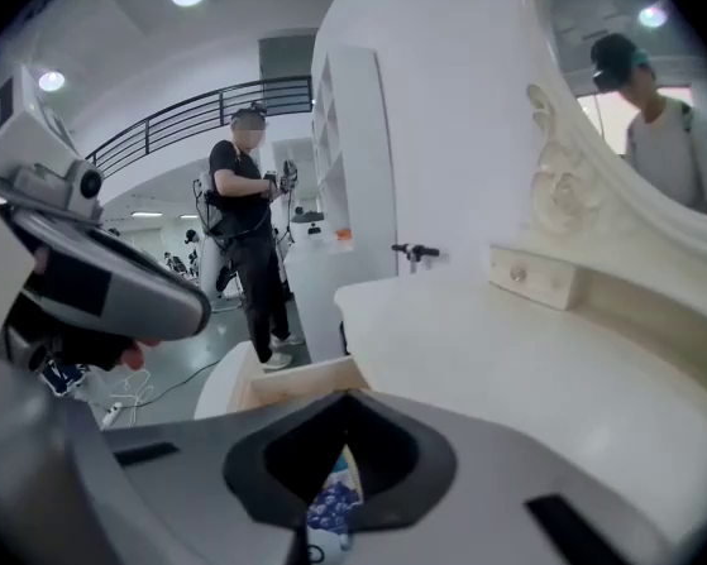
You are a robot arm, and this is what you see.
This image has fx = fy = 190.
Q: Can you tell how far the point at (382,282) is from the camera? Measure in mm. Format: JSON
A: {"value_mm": 433}
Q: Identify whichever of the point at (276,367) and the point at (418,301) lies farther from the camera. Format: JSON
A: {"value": "point at (276,367)"}
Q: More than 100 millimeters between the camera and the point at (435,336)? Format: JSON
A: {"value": true}
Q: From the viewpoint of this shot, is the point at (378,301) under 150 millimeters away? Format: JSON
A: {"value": false}
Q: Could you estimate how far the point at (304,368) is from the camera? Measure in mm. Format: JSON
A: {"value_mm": 270}
